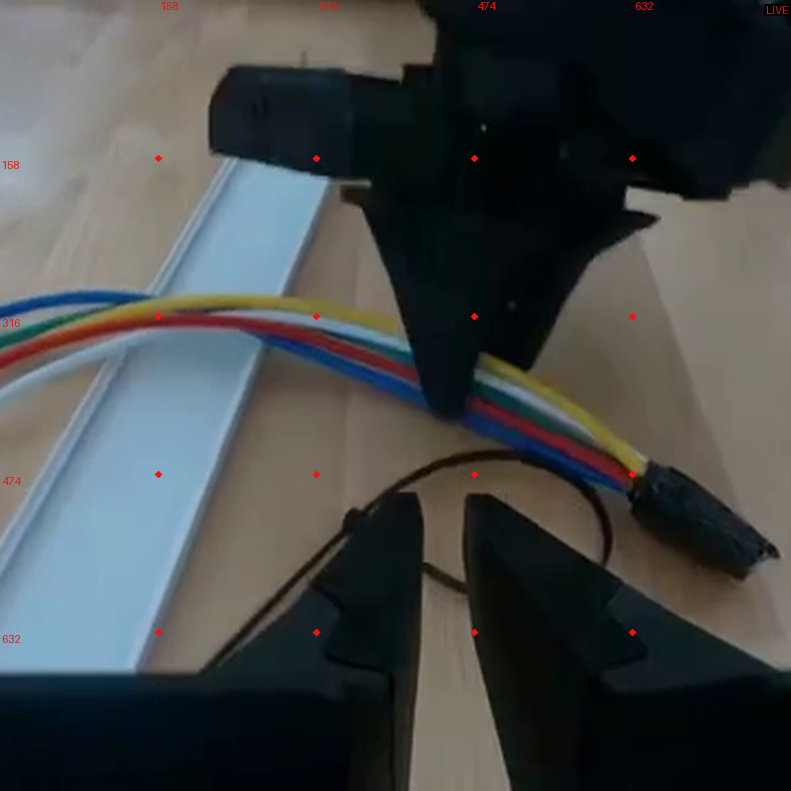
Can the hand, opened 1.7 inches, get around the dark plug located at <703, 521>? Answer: Yes
